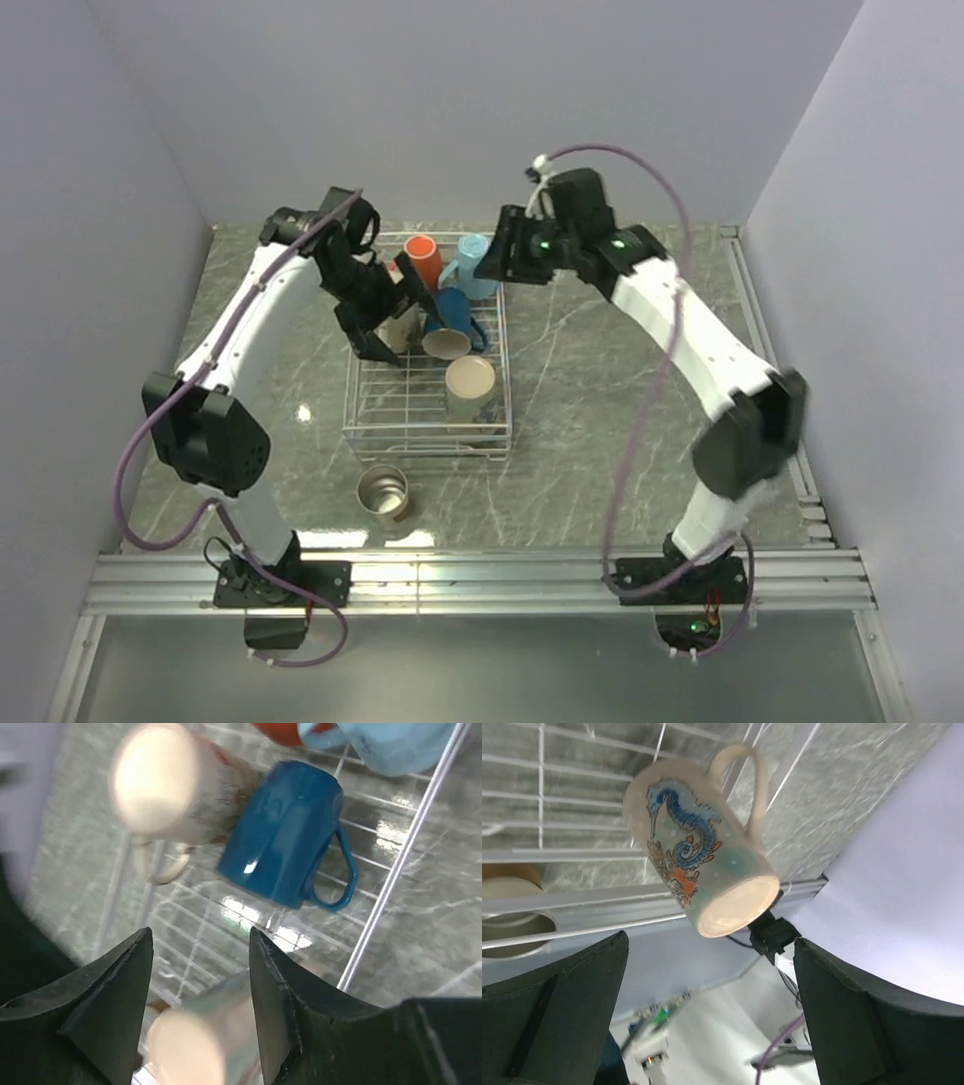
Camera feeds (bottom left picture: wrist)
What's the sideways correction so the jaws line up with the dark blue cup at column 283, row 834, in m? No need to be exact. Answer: 0.06 m to the right.
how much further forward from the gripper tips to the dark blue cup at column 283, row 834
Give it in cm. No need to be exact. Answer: 13 cm.
